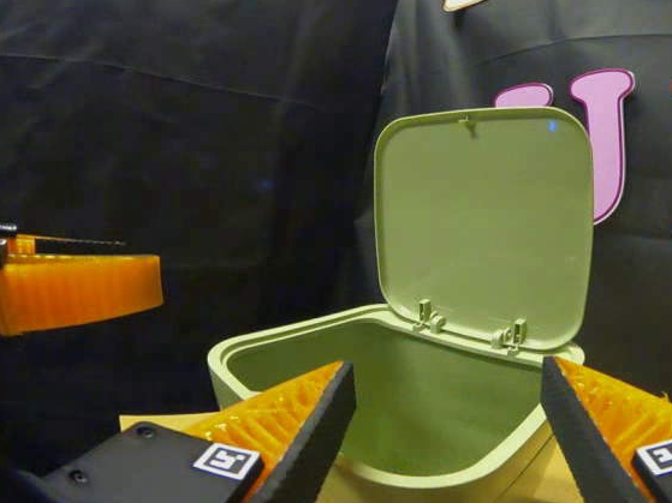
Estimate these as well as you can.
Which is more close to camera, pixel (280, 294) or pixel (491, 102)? The nearer one is pixel (491, 102).
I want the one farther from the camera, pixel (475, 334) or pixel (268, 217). Pixel (268, 217), I'd say.
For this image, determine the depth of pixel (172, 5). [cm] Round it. About 67 cm from the camera.
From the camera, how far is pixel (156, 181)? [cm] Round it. The depth is 83 cm.
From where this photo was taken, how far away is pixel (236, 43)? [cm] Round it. I'd say 77 cm.
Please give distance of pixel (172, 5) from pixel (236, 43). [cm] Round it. 21 cm
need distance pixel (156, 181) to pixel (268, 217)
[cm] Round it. The distance is about 30 cm.
